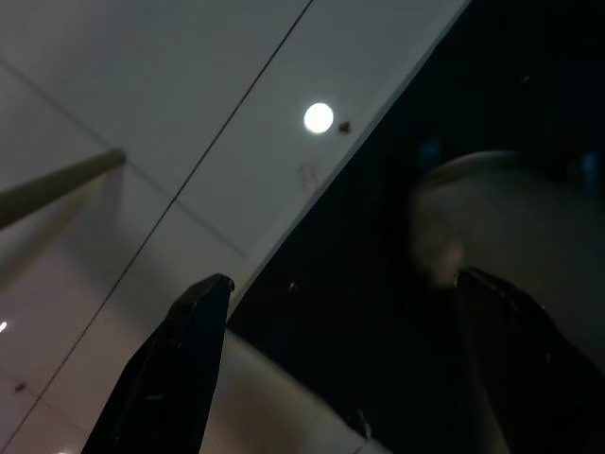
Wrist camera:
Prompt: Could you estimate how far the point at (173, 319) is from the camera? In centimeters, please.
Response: Close to 8.2 centimeters.

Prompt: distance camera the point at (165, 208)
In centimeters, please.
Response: The camera is 69.7 centimeters from the point at (165, 208).

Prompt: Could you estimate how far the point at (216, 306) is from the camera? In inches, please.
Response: 3.9 inches, roughly.

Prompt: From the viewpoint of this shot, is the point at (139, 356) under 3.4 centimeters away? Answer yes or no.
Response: no

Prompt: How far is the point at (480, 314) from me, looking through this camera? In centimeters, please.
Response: It's about 9.8 centimeters away.

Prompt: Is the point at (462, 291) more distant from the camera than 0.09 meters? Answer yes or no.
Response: yes

